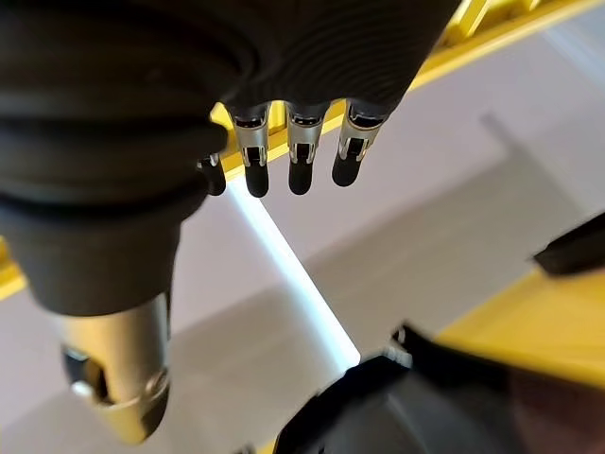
closest to lens, pixel column 267, row 210 or pixel column 201, row 114 = Pixel column 201, row 114
pixel column 159, row 274 depth from viewpoint = 9 centimetres
pixel column 171, row 81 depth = 5 centimetres
